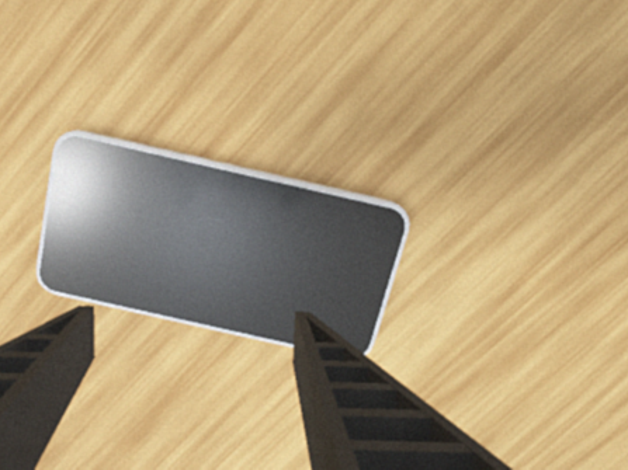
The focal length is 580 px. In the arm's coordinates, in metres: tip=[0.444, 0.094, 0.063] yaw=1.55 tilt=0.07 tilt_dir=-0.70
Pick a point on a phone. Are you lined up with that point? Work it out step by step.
Phone: at (215, 242)
Going straight down, the gripper lands at: (221, 239)
Error right in the image ≈ -0.003 m
Error up in the image ≈ -0.001 m
Image right, in the arm's axes = (cos(yaw), sin(yaw)) = (cos(1.55), sin(1.55)) = (0.021, 1.000)
Image up, in the arm's axes = (-sin(yaw), cos(yaw)) = (-1.000, 0.021)
Move = error right * image right + error up * image up = -0.003 * (0.021, 1.000) + (-0.001) * (-1.000, 0.021) = (0.001, -0.003) m
New position = tip + move = (0.444, 0.094) + (0.001, -0.003) = (0.445, 0.091) m
Distance to move = sqrt(0.001^2 + (-0.003)^2) = 0.003 m
Lined up (within 0.02 m)? 0.003 < 0.02, so yes
